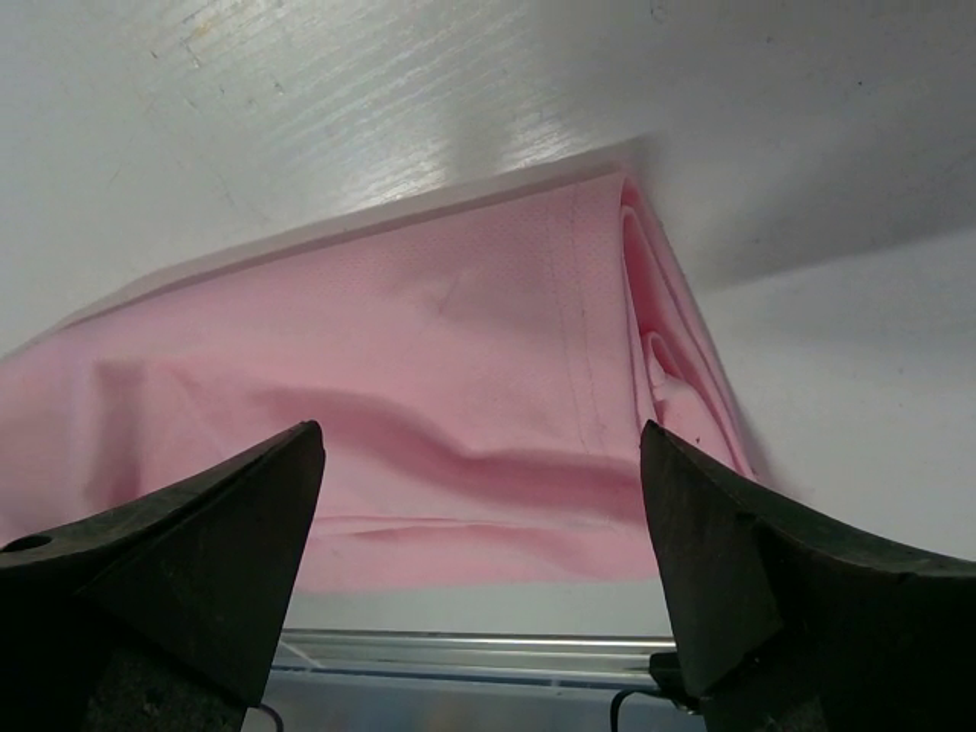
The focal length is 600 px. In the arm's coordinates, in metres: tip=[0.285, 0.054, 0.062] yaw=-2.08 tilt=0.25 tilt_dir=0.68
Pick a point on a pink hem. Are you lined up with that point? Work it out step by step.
Pink hem: at (458, 336)
Spot straight below the gripper: (521, 313)
Offset right in the image ≈ -0.021 m
Offset up in the image ≈ -0.014 m
Image right, in the arm's axes = (cos(yaw), sin(yaw)) = (cos(-2.08), sin(-2.08)) = (-0.487, -0.873)
Image up, in the arm's axes = (-sin(yaw), cos(yaw)) = (0.873, -0.487)
Move = offset right × image right + offset up × image up = -0.021 × (-0.487, -0.873) + (-0.014) × (0.873, -0.487) = (-0.002, 0.025) m
New position = tip + move = (0.285, 0.054) + (-0.002, 0.025) = (0.283, 0.079) m
Length of the move = √((-0.002)² + 0.025²) = 0.025 m
Lined up (within 0.02 m)? 0.025 ≥ 0.02, so no
